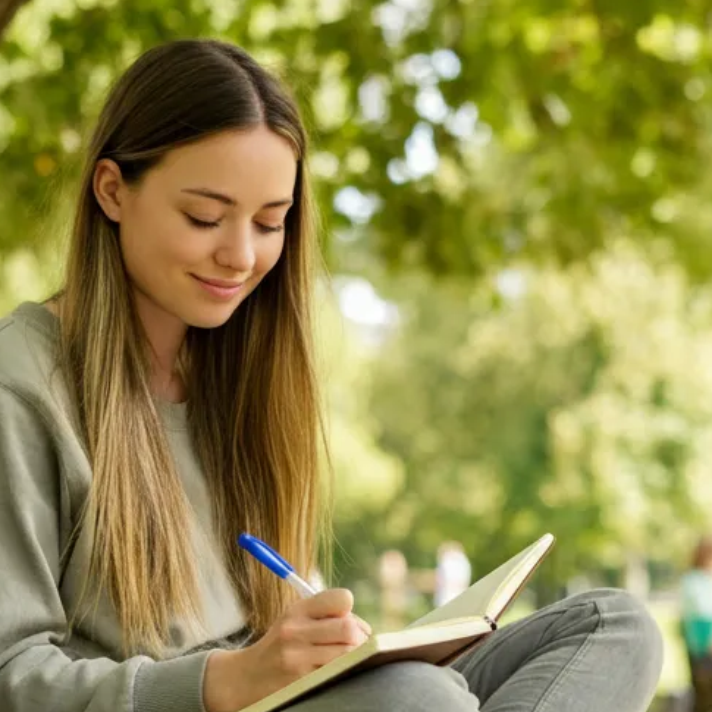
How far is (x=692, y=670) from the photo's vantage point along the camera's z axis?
15007 millimetres

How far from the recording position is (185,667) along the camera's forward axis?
2.75 metres

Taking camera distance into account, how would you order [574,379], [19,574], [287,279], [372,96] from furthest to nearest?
1. [574,379]
2. [372,96]
3. [287,279]
4. [19,574]

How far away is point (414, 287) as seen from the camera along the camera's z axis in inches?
1424

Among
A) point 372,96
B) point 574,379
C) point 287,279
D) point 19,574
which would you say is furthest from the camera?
point 574,379

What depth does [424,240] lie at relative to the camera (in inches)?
377

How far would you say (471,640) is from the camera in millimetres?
2696

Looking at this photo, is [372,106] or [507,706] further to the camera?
[372,106]

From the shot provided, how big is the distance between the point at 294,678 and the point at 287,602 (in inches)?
24.8

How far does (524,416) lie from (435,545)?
5336 mm

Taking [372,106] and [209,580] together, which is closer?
[209,580]

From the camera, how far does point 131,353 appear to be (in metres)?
3.11

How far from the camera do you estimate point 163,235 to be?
3.11 m

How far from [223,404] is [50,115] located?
18.4ft

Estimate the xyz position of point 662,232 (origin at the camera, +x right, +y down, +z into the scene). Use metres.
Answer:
(1.70, -0.68, 12.64)

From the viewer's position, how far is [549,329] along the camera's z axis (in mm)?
35773

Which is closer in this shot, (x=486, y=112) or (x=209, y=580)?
(x=209, y=580)

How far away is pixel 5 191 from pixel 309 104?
4.42 m

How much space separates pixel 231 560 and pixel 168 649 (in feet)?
1.06

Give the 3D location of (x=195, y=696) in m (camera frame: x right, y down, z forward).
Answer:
(-0.19, 0.40, 2.72)

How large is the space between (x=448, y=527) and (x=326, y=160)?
103 ft

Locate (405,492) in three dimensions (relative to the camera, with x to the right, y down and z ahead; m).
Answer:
(0.92, 2.51, 42.23)

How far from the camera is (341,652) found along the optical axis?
102 inches
